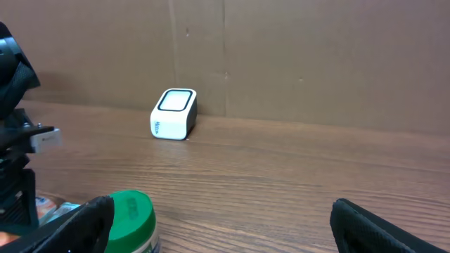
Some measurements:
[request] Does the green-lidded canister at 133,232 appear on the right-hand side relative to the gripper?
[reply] No.
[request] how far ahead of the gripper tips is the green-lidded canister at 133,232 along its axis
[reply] Roughly 0.076 m.
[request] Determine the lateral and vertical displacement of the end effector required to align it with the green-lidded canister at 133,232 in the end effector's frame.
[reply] Left 0.082 m, down 0.106 m.
